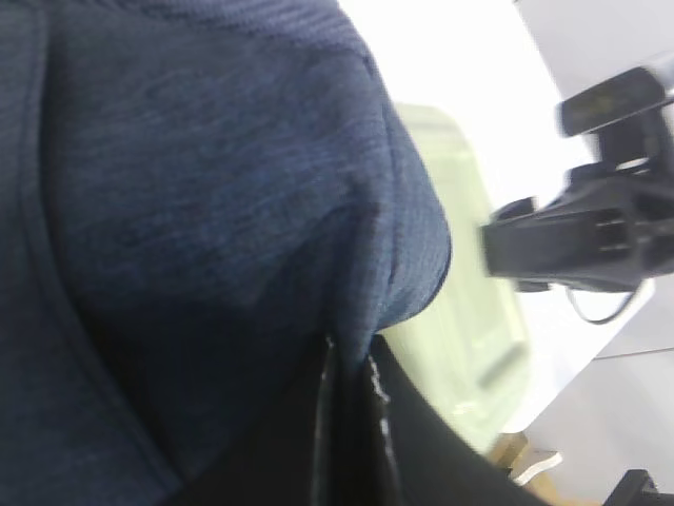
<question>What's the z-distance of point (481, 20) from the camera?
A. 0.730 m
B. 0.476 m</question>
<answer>A. 0.730 m</answer>
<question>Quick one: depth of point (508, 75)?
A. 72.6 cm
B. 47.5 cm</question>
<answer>A. 72.6 cm</answer>
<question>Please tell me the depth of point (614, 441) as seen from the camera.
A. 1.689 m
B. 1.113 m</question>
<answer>B. 1.113 m</answer>
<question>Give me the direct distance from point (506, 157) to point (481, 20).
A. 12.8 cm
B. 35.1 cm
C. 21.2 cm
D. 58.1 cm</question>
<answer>C. 21.2 cm</answer>
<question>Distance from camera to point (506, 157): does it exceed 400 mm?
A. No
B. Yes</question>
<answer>B. Yes</answer>
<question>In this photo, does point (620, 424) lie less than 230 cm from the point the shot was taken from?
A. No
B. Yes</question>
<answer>B. Yes</answer>
